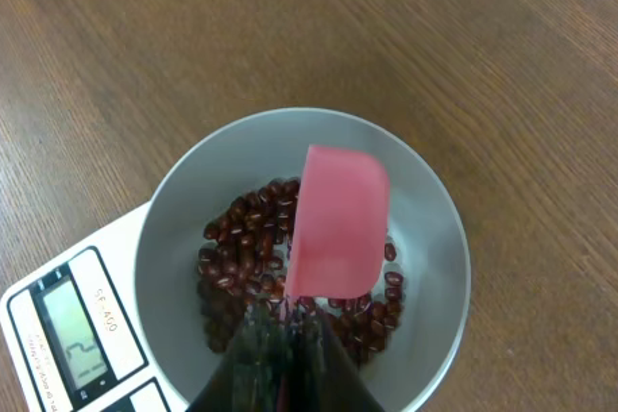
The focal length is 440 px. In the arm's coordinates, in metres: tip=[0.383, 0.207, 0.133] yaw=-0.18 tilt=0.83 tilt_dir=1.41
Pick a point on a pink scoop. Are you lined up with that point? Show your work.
Pink scoop: pixel (332, 278)
Spot straight below the gripper: (300, 343)
Offset right in the picture ≈ 0.009 m
Offset up in the picture ≈ 0.012 m
Picture right, in the arm's axes = (cos(yaw), sin(yaw)) = (cos(-0.18), sin(-0.18)) = (0.984, -0.179)
Picture up, in the arm's axes = (-sin(yaw), cos(yaw)) = (0.179, 0.984)
Move = offset right · picture right + offset up · picture up = 0.009 · (0.984, -0.179) + 0.012 · (0.179, 0.984) = (0.011, 0.010) m
Target = tip + move = (0.383, 0.207) + (0.011, 0.010) = (0.394, 0.217) m
Length of the move = √(0.011² + 0.010²) = 0.015 m
Lined up (within 0.02 m)? 0.015 < 0.02, so yes
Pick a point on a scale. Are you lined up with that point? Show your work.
Scale: pixel (84, 362)
Spot straight below the gripper: (300, 343)
Offset right in the picture ≈ -0.104 m
Offset up in the picture ≈ -0.010 m
Picture right, in the arm's axes = (cos(yaw), sin(yaw)) = (cos(-0.18), sin(-0.18)) = (0.984, -0.179)
Picture up, in the arm's axes = (-sin(yaw), cos(yaw)) = (0.179, 0.984)
Move = offset right · picture right + offset up · picture up = -0.104 · (0.984, -0.179) + (-0.010) · (0.179, 0.984) = (-0.104, 0.009) m
Target = tip + move = (0.383, 0.207) + (-0.104, 0.009) = (0.279, 0.216) m
Length of the move = √((-0.104)² + 0.009²) = 0.104 m
Lined up (within 0.02 m)? 0.104 ≥ 0.02, so no
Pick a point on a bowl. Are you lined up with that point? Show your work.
Bowl: pixel (251, 153)
Spot straight below the gripper: (300, 343)
Offset right in the picture ≈ -0.021 m
Offset up in the picture ≈ 0.075 m
Picture right, in the arm's axes = (cos(yaw), sin(yaw)) = (cos(-0.18), sin(-0.18)) = (0.984, -0.179)
Picture up, in the arm's axes = (-sin(yaw), cos(yaw)) = (0.179, 0.984)
Move = offset right · picture right + offset up · picture up = -0.021 · (0.984, -0.179) + 0.075 · (0.179, 0.984) = (-0.007, 0.078) m
Target = tip + move = (0.383, 0.207) + (-0.007, 0.078) = (0.376, 0.285) m
Length of the move = √((-0.007)² + 0.078²) = 0.078 m
Lined up (within 0.02 m)? 0.078 ≥ 0.02, so no
